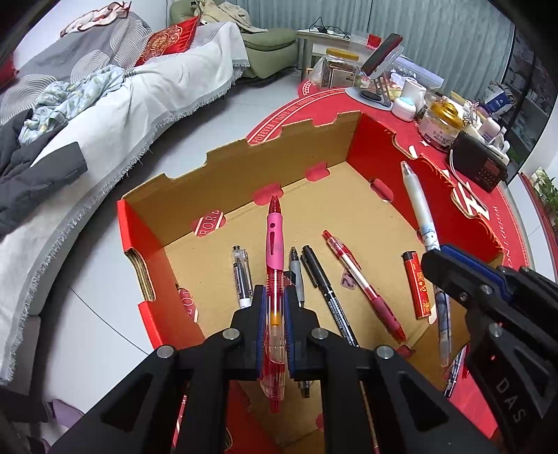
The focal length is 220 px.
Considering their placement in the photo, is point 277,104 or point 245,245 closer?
point 245,245

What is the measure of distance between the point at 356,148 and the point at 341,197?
78 millimetres

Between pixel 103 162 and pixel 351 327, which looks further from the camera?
pixel 103 162

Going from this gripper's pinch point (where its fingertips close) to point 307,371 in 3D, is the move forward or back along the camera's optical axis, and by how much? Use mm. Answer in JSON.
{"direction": "back", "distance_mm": 66}

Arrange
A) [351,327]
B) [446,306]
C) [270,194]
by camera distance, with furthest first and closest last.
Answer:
1. [270,194]
2. [351,327]
3. [446,306]

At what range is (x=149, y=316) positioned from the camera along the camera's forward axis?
0.098m

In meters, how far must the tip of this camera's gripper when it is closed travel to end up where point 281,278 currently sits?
0.013

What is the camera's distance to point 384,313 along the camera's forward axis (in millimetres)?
176

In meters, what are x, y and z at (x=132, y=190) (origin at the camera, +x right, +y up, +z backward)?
(-0.116, 0.039, -0.145)

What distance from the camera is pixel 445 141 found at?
12.78 inches

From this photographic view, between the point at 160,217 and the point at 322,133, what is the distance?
198 millimetres

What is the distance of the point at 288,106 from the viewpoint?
391mm

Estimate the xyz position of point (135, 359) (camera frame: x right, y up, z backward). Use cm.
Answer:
(-45.1, -39.4, -50.7)

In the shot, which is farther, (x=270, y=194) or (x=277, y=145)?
(x=270, y=194)

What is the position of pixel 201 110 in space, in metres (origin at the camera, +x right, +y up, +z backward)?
(-0.486, 0.862, -1.198)

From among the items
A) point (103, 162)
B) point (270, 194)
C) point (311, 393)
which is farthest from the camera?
point (103, 162)

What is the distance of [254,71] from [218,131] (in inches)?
25.89

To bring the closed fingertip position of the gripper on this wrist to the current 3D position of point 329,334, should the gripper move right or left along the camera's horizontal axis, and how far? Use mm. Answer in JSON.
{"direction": "right", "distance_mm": 23}

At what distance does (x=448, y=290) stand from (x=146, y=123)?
3.160 ft

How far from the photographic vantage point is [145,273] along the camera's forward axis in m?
0.123

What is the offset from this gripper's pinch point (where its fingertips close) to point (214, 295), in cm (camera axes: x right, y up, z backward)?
(-5.6, -1.9, -6.2)

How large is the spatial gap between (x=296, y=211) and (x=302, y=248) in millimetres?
48

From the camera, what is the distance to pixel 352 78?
1.622 ft

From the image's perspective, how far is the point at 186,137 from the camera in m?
1.033

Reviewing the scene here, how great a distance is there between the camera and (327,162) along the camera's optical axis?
272 millimetres

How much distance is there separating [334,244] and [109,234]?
90.9cm

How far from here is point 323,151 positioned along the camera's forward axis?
0.814 ft
